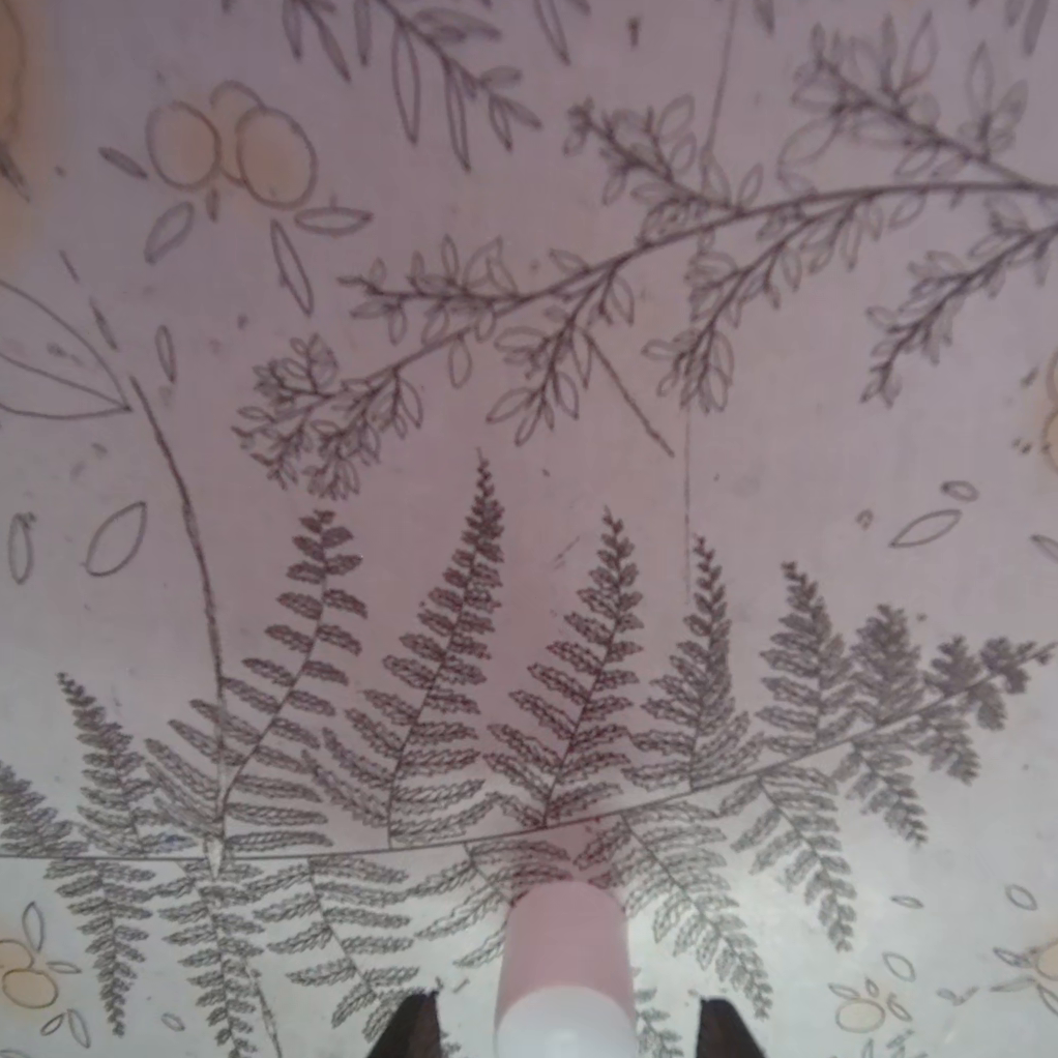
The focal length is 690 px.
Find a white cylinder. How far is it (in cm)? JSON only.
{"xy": [565, 1017], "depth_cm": 9.5}
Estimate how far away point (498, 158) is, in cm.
8.0
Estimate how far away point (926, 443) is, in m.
0.09
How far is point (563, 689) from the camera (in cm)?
10.0
